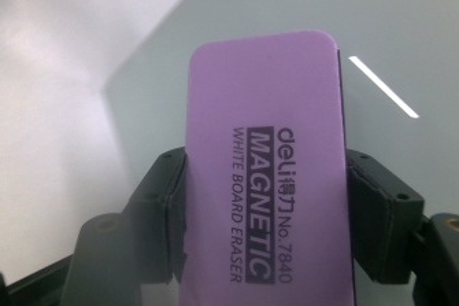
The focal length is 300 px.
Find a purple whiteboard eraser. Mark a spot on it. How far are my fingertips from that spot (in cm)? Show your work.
Where the fingertips would meet: at (258, 169), depth ≈ 11.2 cm
Purple whiteboard eraser: at (269, 266), depth ≈ 7.5 cm
Ahead = object depth - fingertip depth = 7.5 - 11.2 = -3.7 cm
Right of the fingertips ≈ 0.0 cm
Down from the fingertips ≈ 2.2 cm
Distance = sqrt(ahead^2 + right^2 + down^2) = sqrt((-3.7)^2 + 0.0^2 + 2.2^2) = 4.3 cm
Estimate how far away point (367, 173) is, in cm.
7.6
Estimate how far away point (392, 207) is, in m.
0.065
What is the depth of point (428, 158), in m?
0.099
